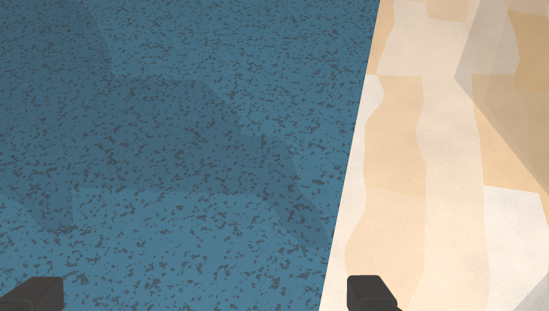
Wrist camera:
Lining the jaws up with the point at (150,201) requires a translation of 3.3 centimetres to the left and 1.8 centimetres up.
Lining the jaws up with the point at (171,105) requires a translation of 3.3 centimetres to the left and 6.3 centimetres up.
Only counting the approach direction, the point at (229,1) is forward of the fingertip plane by 18.8 centimetres.
Depth-wise, along the approach, the point at (150,201) lies in front of the fingers by 6.3 centimetres.
The distance between the camera and the point at (171,105) comes out to 25.3 centimetres.
